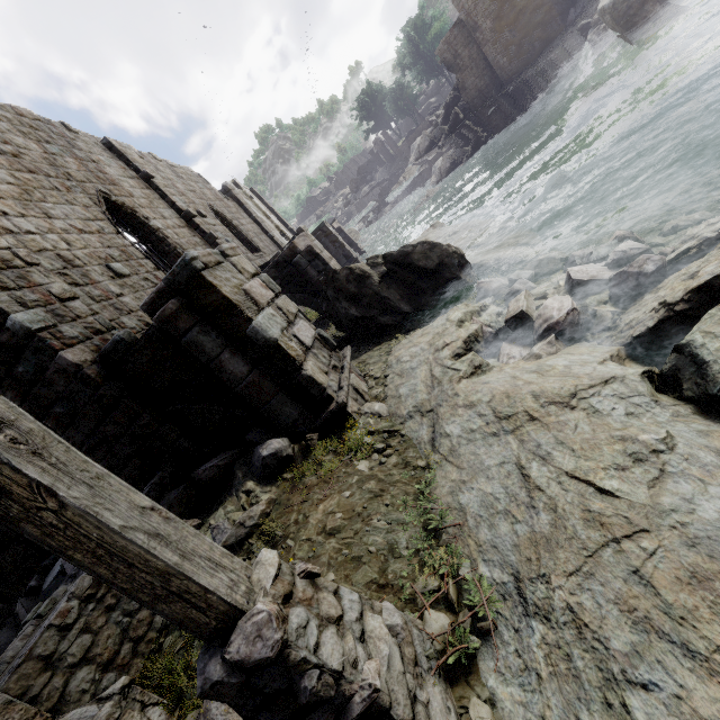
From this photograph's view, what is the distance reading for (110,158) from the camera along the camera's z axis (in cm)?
1195

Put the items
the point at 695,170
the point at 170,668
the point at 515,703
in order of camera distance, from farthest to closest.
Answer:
1. the point at 695,170
2. the point at 170,668
3. the point at 515,703

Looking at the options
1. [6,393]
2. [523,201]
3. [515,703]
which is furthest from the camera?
[523,201]

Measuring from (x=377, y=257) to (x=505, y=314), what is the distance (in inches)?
157

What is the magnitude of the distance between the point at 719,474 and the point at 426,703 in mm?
2354

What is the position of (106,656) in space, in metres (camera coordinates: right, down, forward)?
(-2.39, 2.79, 3.39)

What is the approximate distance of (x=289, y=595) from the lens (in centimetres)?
211

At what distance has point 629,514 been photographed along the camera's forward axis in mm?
2428

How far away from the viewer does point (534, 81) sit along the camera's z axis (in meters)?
26.7

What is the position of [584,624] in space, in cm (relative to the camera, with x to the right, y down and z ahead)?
(140, 165, 224)

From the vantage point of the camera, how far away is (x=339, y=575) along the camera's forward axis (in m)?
3.35

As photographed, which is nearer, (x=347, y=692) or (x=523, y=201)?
(x=347, y=692)

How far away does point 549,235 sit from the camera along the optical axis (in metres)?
9.48

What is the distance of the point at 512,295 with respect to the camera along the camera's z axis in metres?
7.24

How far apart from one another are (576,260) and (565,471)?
5.11 m

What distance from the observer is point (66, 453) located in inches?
70.5

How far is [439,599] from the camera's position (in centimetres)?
297

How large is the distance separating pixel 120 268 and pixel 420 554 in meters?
8.55

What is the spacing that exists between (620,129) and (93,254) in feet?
56.7

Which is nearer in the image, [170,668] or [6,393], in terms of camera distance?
[170,668]

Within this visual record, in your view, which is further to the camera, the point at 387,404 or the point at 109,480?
the point at 387,404

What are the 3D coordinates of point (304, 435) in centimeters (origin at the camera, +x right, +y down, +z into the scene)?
(-87, 119, 564)

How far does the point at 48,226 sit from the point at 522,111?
3047cm
